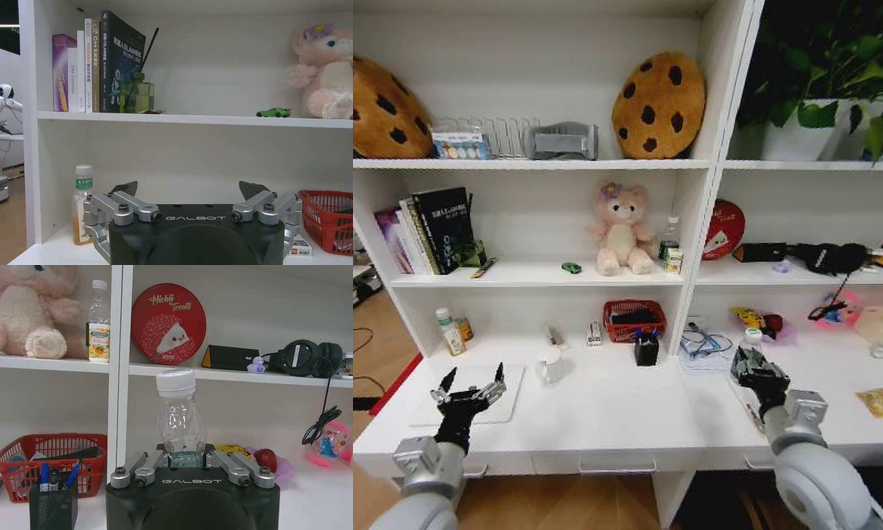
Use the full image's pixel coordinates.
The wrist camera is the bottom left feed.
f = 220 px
Q: Is the surface at (120, 440) more in the foreground than the surface at (162, 343)? Reply YES or NO.
A: YES
Q: Straight-line distance, the black pen holder at (53, 505) to the surface at (238, 374)? Answer in inches.
A: 18.2 inches
Q: So is the black pen holder at (53, 505) further from the camera than 7.5 inches, would you say? Reply YES or NO.
A: YES
Q: The surface at (107, 364) is how far from the camera? Answer in inches.
A: 16.7 inches
